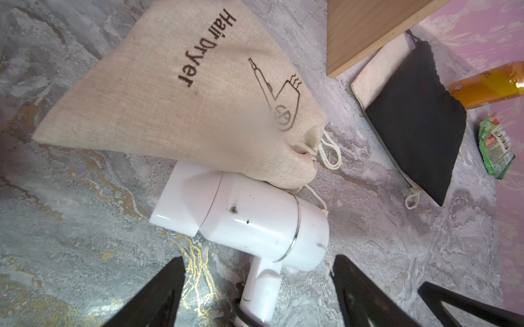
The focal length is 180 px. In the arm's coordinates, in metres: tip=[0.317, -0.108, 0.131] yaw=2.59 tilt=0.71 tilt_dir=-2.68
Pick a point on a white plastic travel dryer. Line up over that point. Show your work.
White plastic travel dryer: pixel (246, 215)
Where the gripper would land: (229, 235)
Error right in the picture ≈ 0.012 m
Error up in the picture ≈ 0.015 m
Picture right, in the arm's axes = (cos(yaw), sin(yaw)) = (cos(2.59), sin(2.59)) = (-0.852, 0.524)
Picture up, in the arm's axes = (-sin(yaw), cos(yaw)) = (-0.524, -0.852)
Move = error right * picture right + error up * picture up = 0.012 * (-0.852, 0.524) + 0.015 * (-0.524, -0.852) = (-0.018, -0.006) m
Goal = tip + move = (0.317, -0.108) + (-0.018, -0.006) = (0.299, -0.114) m
Distance to move = sqrt((-0.018)^2 + (-0.006)^2) = 0.019 m
Lined up before the move (within 0.02 m)? 0.019 < 0.02, so yes
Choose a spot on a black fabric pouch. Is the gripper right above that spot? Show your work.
Black fabric pouch: pixel (415, 115)
Where the gripper would land: (229, 235)
Error right in the picture ≈ 0.366 m
Error up in the picture ≈ 0.158 m
Picture right, in the arm's axes = (cos(yaw), sin(yaw)) = (cos(2.59), sin(2.59)) = (-0.852, 0.524)
Picture up, in the arm's axes = (-sin(yaw), cos(yaw)) = (-0.524, -0.852)
Move = error right * picture right + error up * picture up = 0.366 * (-0.852, 0.524) + 0.158 * (-0.524, -0.852) = (-0.395, 0.057) m
Goal = tip + move = (0.317, -0.108) + (-0.395, 0.057) = (-0.078, -0.051) m
Distance to move = sqrt((-0.395)^2 + 0.057^2) = 0.399 m
Lined up (within 0.02 m)? 0.399 >= 0.02, so no
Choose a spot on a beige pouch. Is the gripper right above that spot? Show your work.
Beige pouch: pixel (197, 93)
Where the gripper would land: (229, 235)
Error right in the picture ≈ -0.031 m
Error up in the picture ≈ 0.097 m
Picture right, in the arm's axes = (cos(yaw), sin(yaw)) = (cos(2.59), sin(2.59)) = (-0.852, 0.524)
Picture up, in the arm's axes = (-sin(yaw), cos(yaw)) = (-0.524, -0.852)
Move = error right * picture right + error up * picture up = -0.031 * (-0.852, 0.524) + 0.097 * (-0.524, -0.852) = (-0.024, -0.099) m
Goal = tip + move = (0.317, -0.108) + (-0.024, -0.099) = (0.293, -0.207) m
Distance to move = sqrt((-0.024)^2 + (-0.099)^2) = 0.102 m
Lined up (within 0.02 m)? 0.102 >= 0.02, so no
